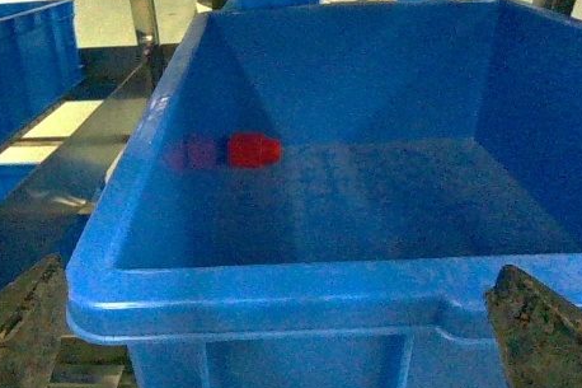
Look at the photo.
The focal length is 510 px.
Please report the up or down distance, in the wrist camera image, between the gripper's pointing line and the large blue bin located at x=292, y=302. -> 4.6 cm down
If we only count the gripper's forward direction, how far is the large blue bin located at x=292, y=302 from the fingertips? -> 3.7 cm
